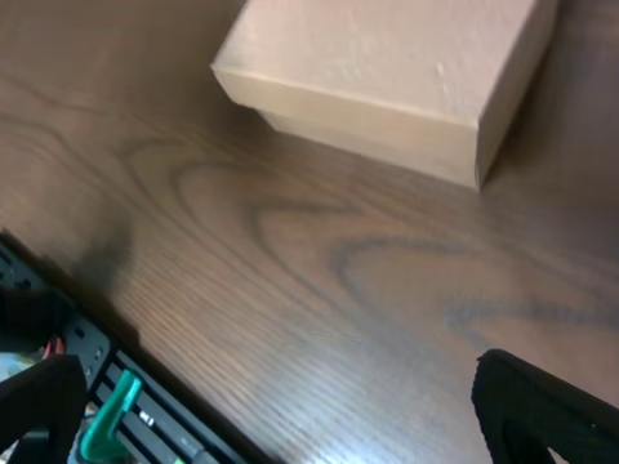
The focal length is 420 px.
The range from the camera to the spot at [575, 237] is 11.1 inches.
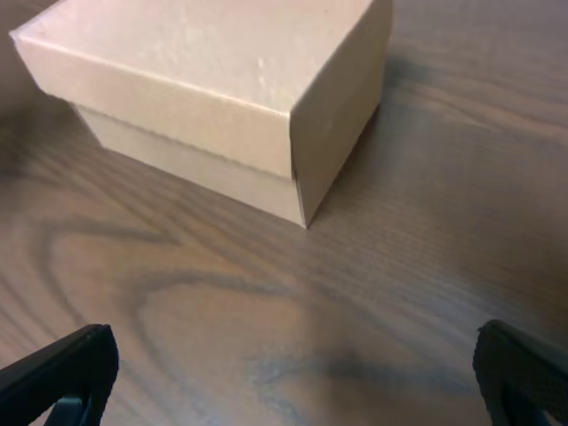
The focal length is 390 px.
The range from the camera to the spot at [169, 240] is 10.3 inches.
